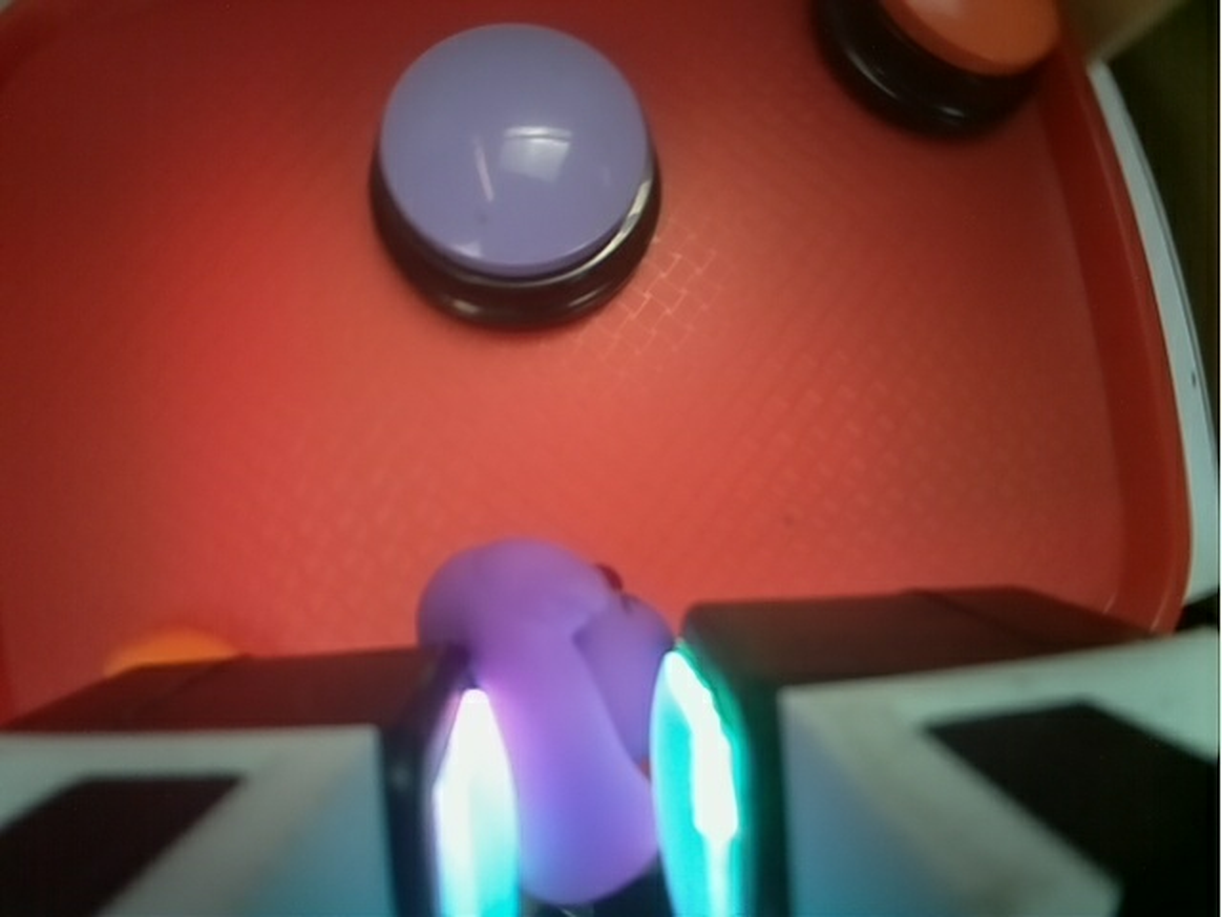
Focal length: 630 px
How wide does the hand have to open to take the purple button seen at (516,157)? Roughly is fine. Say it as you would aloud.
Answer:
seven centimetres
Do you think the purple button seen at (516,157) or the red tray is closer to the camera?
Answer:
the purple button
